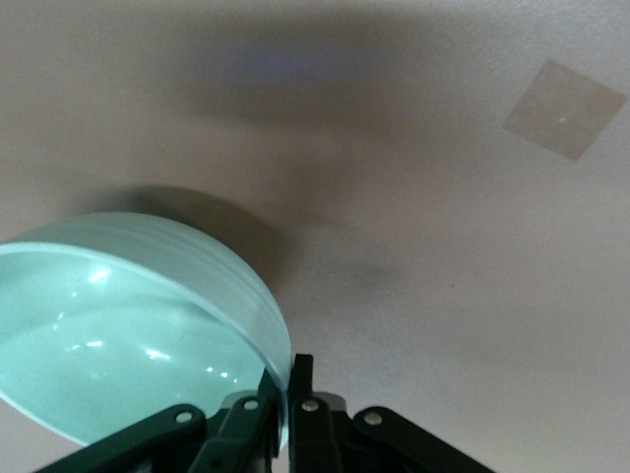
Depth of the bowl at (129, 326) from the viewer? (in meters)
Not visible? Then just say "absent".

Estimated at 0.180 meters.

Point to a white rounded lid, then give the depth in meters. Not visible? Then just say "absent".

absent

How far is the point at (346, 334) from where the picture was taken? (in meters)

It's roughly 0.194 meters from the lens.

